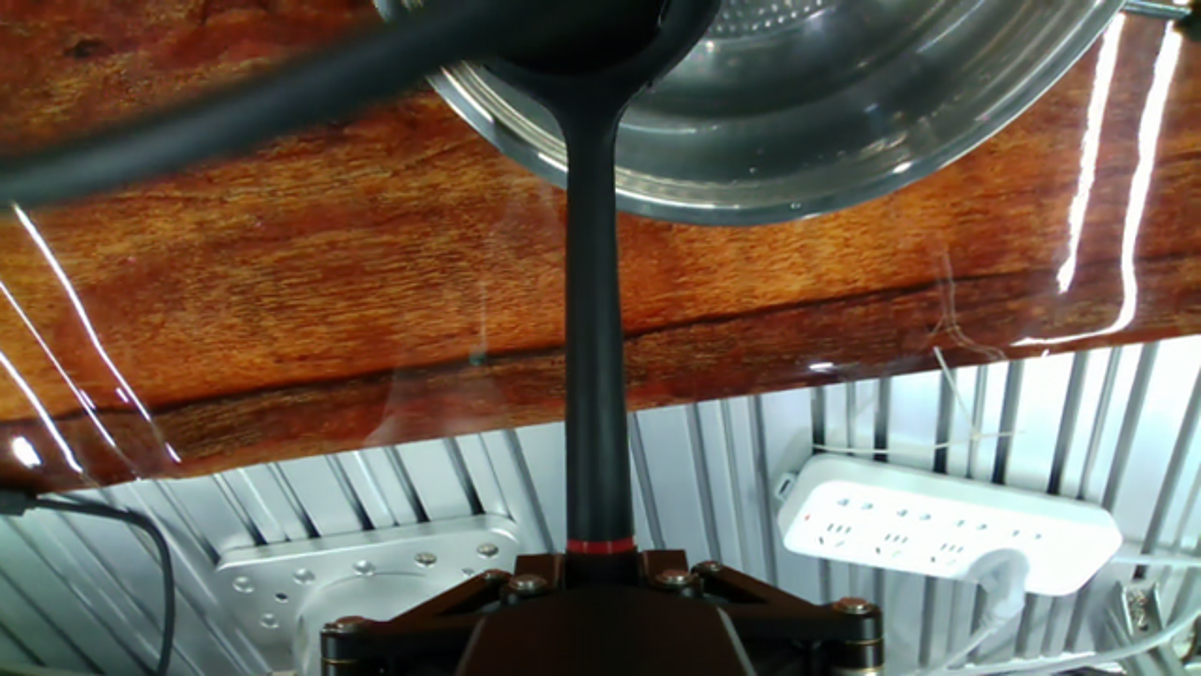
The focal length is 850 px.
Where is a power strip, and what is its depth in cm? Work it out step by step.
Location: (939, 536)
Edges: (786, 498), (1111, 557)
Size in the image = √((1111 − 786)² + (557 − 498)²) = 330 px
Real size ≈ 24.4 cm
Depth = focal length × real size ÷ size in the image = 850 × 24.4 ÷ 330 = 62.8 cm
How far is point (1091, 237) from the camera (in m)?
0.47
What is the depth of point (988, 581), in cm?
60.7
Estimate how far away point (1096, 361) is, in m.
0.53
